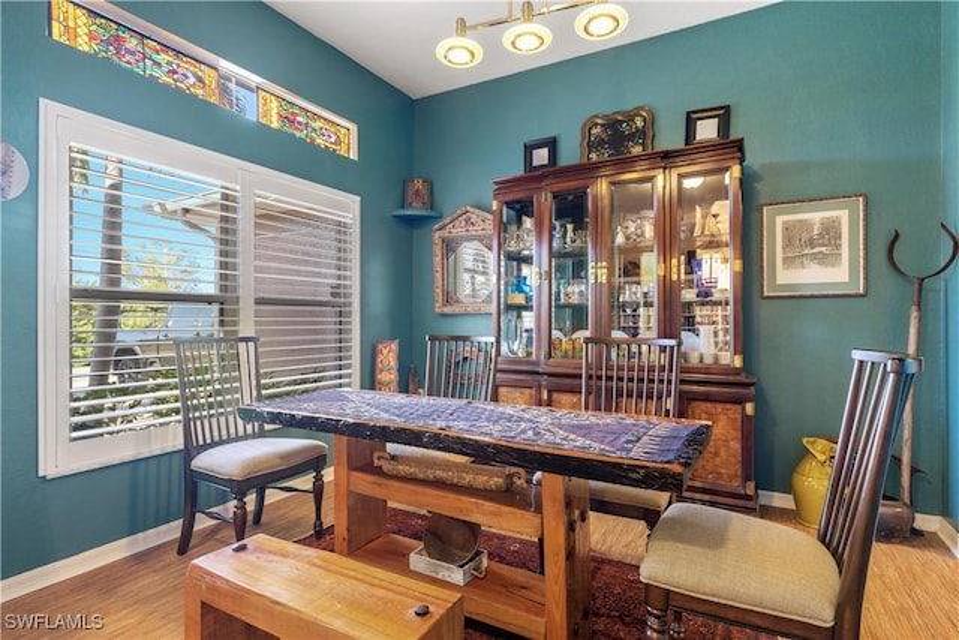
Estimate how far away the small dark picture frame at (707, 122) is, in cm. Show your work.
Opposite edges: (685, 124), (730, 124)
Physical span: about 30.2 cm
Apparent span = 730 - 685 = 45 px
Focal length: about 450 px
Depth = focal length * physical span / apparent span = 450 * 30.2 / 45 = 302.0 cm
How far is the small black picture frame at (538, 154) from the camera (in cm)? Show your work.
Opposite edges: (539, 138), (539, 170)
Physical span: about 25.2 cm
Apparent span = 170 - 138 = 32 px
Depth = focal length * physical span / apparent span = 450 * 25.2 / 32 = 354.4 cm
